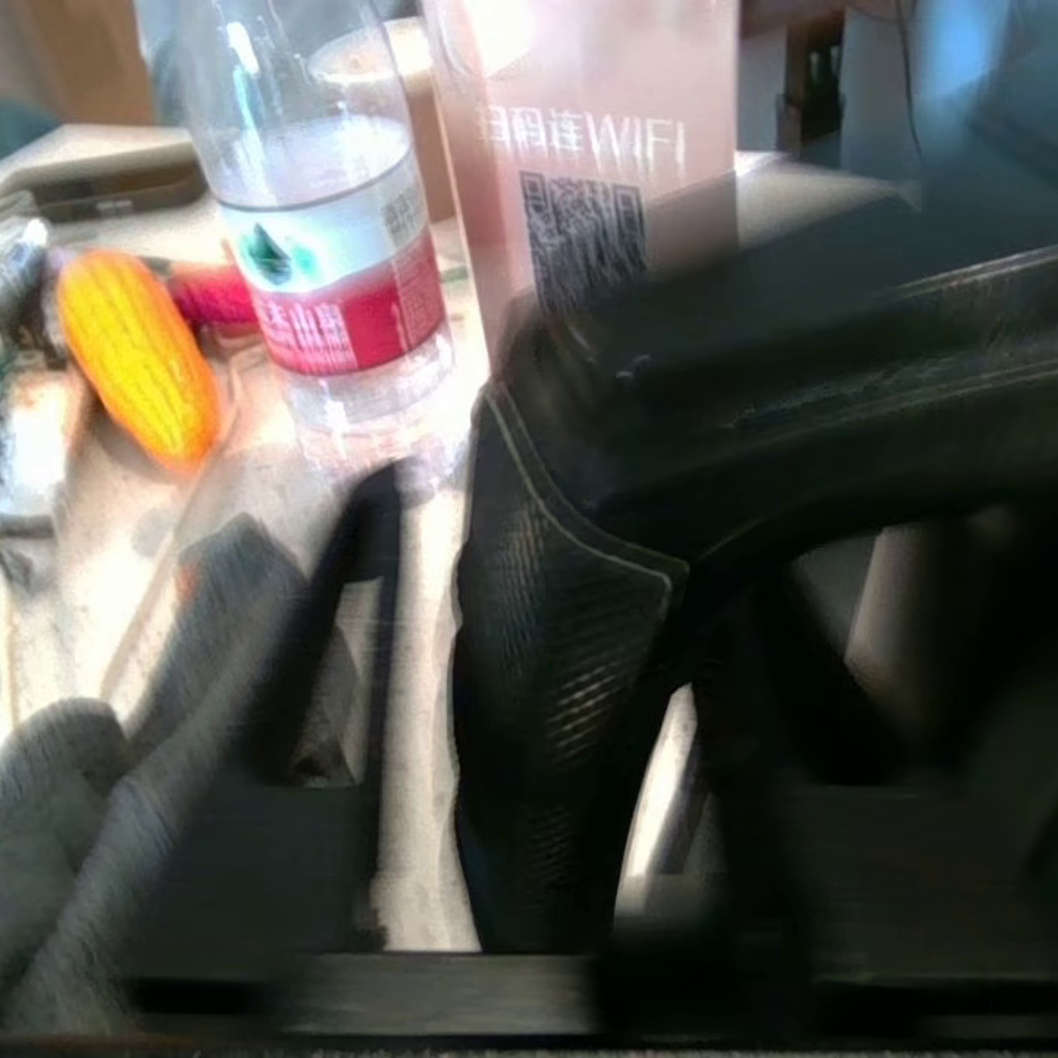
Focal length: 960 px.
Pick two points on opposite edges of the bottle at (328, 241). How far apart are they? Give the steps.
True size ≈ 6.0 cm
Endpoints: (237, 259), (426, 222)
Apparent size = √((426 - 237)² + (259 - 222)²) = 193 px
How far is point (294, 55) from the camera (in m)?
0.257
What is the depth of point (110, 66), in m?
1.971
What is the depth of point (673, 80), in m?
0.261
